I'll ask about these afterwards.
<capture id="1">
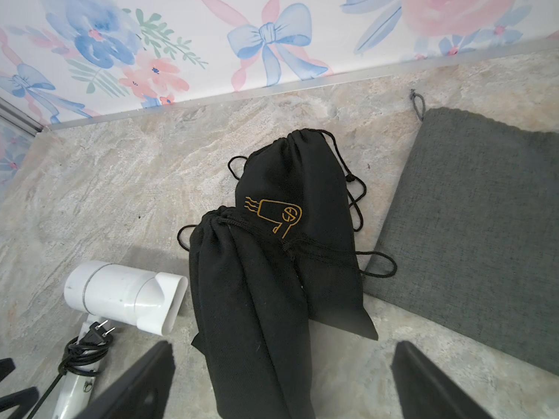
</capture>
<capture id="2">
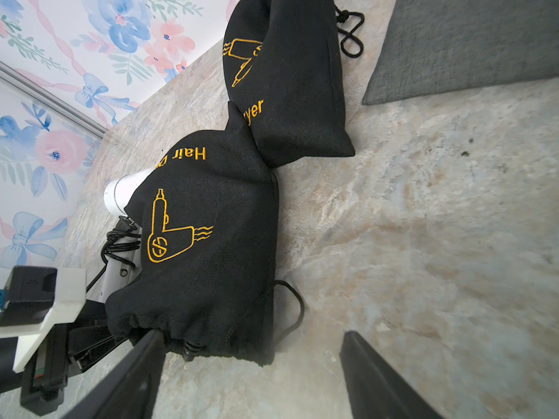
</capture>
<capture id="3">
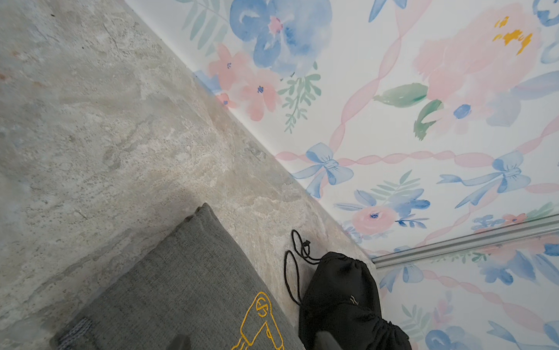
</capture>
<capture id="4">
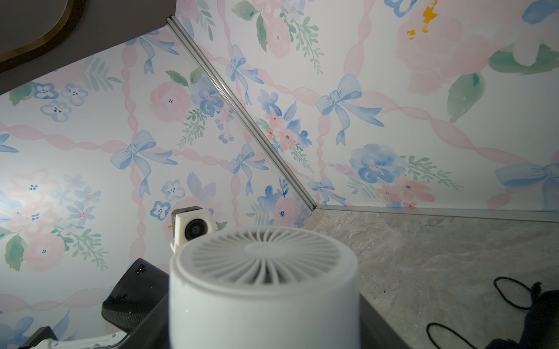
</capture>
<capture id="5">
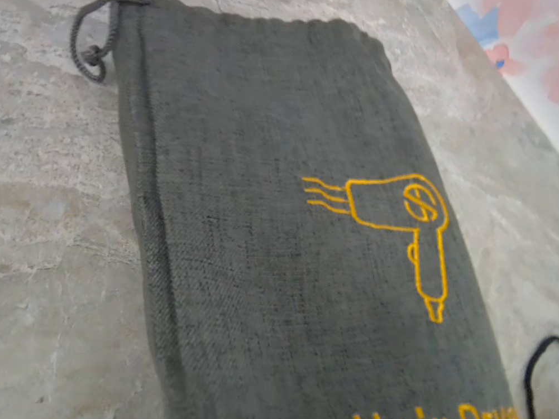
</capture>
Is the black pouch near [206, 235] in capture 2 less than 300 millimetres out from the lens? Yes.
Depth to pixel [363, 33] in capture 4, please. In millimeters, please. 395 millimetres.
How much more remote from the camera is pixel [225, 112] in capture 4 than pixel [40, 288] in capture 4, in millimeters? 314 millimetres.
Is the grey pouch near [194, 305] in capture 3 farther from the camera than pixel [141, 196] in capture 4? No.
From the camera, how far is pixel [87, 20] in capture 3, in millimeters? 288 millimetres.
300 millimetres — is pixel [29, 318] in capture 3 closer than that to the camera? Yes.
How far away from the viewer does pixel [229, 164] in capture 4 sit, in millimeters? 838 millimetres.
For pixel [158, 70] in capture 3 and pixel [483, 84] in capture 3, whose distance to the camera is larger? Pixel [483, 84] in capture 3.
